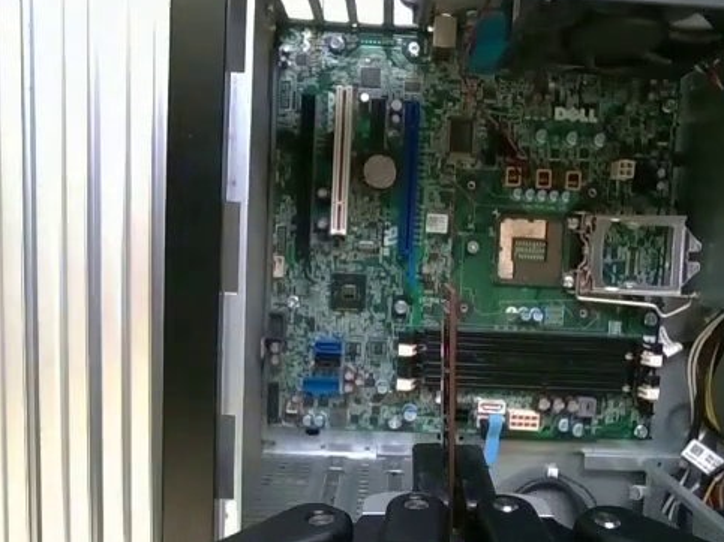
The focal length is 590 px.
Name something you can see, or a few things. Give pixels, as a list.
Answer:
- ram (448,370)

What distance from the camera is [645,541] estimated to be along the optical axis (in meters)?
0.10

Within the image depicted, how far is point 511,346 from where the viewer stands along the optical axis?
0.36m

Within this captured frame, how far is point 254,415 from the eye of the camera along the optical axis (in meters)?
0.35

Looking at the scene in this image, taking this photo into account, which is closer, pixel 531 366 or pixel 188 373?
pixel 188 373

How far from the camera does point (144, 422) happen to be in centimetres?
38.9

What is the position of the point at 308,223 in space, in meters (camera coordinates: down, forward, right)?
(-0.028, 0.363, -0.032)

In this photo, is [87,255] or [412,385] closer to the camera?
[412,385]

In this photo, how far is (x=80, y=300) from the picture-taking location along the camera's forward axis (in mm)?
386

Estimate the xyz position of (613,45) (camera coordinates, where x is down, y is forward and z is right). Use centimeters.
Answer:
(-10.5, 27.1, 11.7)

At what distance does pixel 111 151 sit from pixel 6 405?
17.7 centimetres

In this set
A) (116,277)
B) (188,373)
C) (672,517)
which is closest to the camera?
(188,373)

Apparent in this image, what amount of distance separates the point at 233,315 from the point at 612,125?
266mm

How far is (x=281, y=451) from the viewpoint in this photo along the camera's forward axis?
1.266 feet

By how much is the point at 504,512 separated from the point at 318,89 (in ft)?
0.99

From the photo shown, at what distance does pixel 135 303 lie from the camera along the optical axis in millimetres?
385

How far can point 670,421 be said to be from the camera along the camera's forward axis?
37.2cm

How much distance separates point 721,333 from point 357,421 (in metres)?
0.23
